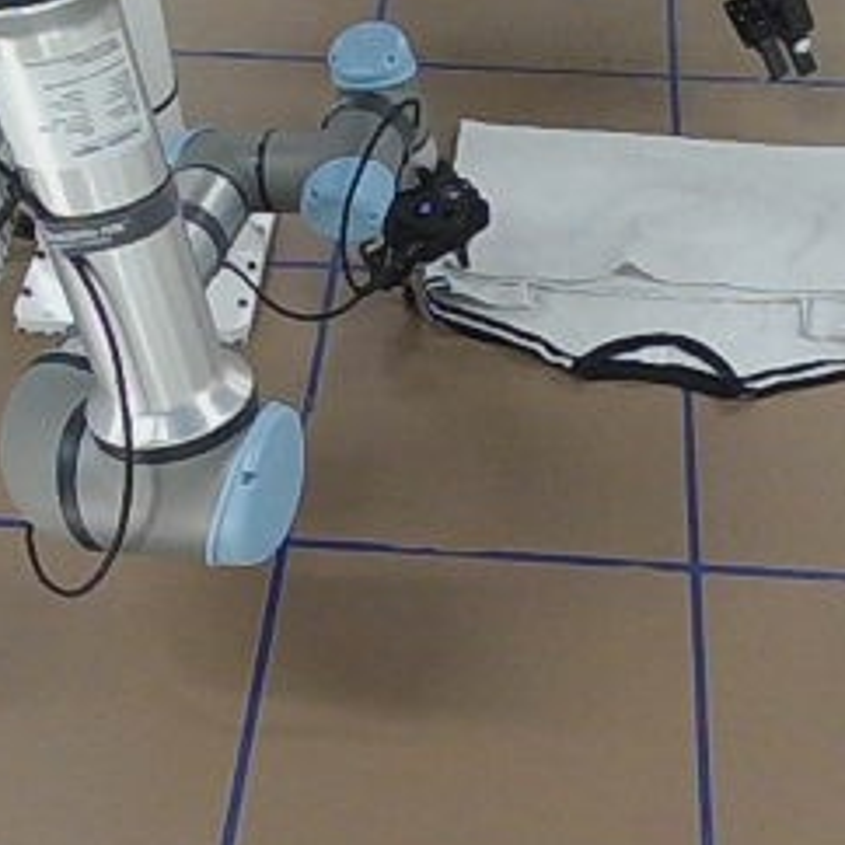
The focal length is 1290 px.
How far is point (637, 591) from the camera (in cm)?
122.4
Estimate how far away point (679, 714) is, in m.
1.15
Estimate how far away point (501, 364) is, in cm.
139.4
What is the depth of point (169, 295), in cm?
79.8
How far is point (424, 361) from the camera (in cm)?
139.9
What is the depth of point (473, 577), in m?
1.23
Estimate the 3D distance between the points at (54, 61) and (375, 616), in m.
0.62
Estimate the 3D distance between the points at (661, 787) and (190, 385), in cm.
53.3
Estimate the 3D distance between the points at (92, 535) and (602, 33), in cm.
119.5
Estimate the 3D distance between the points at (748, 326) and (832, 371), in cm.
10.7
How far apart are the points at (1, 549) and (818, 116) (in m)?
1.14
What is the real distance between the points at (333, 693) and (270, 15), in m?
1.08
